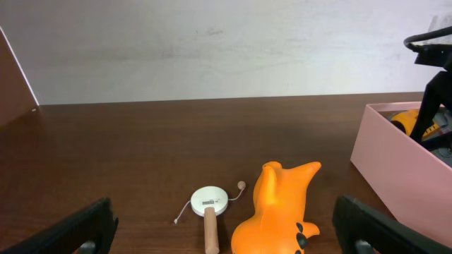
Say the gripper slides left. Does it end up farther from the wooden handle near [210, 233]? no
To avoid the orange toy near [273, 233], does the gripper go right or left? left
